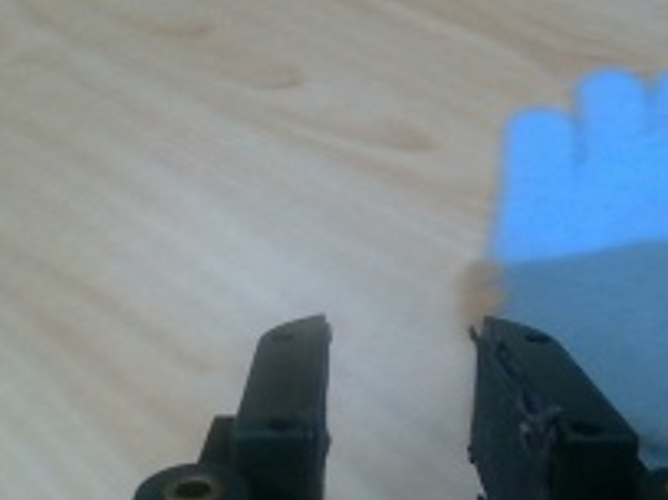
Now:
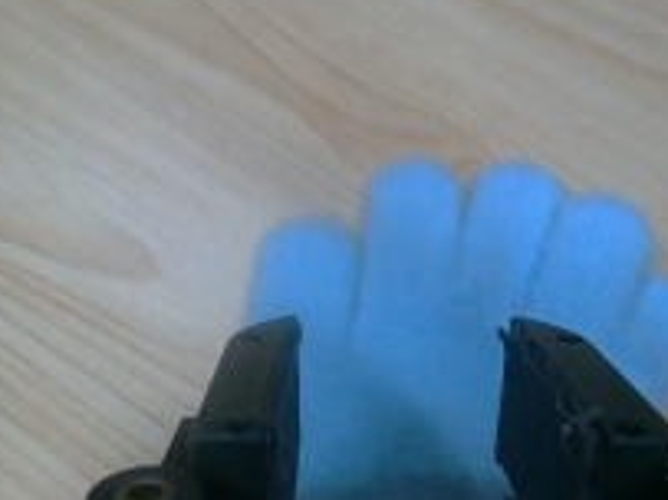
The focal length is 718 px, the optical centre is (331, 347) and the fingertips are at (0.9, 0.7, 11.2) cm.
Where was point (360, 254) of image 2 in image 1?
[579, 130]
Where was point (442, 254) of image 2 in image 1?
[638, 128]
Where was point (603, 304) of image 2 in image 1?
out of view
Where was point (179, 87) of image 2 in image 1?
[426, 36]
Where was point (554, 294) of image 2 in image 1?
out of view
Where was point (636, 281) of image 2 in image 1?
out of view
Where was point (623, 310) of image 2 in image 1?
out of view
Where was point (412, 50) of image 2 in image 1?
[593, 6]
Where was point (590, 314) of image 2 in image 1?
out of view
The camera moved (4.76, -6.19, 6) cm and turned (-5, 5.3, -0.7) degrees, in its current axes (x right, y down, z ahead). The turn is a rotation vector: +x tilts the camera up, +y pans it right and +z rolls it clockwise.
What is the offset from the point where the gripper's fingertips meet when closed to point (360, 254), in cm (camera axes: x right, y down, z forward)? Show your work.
Match in image 1: (579, 130)
Lens distortion: small
With the camera's turn undone = (579, 130) rotated by (5, -5.3, 0.7) degrees = (516, 69)
Parallax in y = 69 - 254 = -185 px
Pixels from centre = 69 - 347 = -278 px
Depth = (focal length * move down - pixels from centre * move ahead) / parallax = (718 * (-6.19) - (-278) * 6) / (-185) = (-4444.42 - (-1668)) / (-185) = -2776.42 / (-185) = 15.0 cm
Right of the camera = (x - centre x) * depth / focal length = (360 - 331) * 15.0 / 718 = 0.6 cm
Down from the camera = (y - centre y) * depth / focal length = (254 - 347) * 15.0 / 718 = -1.9 cm
Offset = (right, down, depth) - fingertips = (0.6, -1.9, 15.0) - (0.9, 0.7, 11.2) = (-0.3, -2.6, 3.8) cm
Between the fingers? no
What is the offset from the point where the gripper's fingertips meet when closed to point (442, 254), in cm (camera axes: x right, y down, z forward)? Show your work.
Match in image 1: (638, 128)
Lens distortion: small
With the camera's turn undone = (638, 128) rotated by (5, -5.3, 0.7) degrees = (573, 70)
Parallax in y = 70 - 254 = -184 px
Pixels from centre = 70 - 347 = -277 px
Depth = (focal length * move down - pixels from centre * move ahead) / parallax = (718 * (-6.19) - (-277) * 6) / (-184) = (-4444.42 - (-1662)) / (-184) = -2782.42 / (-184) = 15.1 cm
Right of the camera = (x - centre x) * depth / focal length = (442 - 331) * 15.1 / 718 = 2.3 cm
Down from the camera = (y - centre y) * depth / focal length = (254 - 347) * 15.1 / 718 = -2.0 cm
Offset = (right, down, depth) - fingertips = (2.3, -2.0, 15.1) - (0.9, 0.7, 11.2) = (1.4, -2.7, 3.9) cm
Between the fingers? no
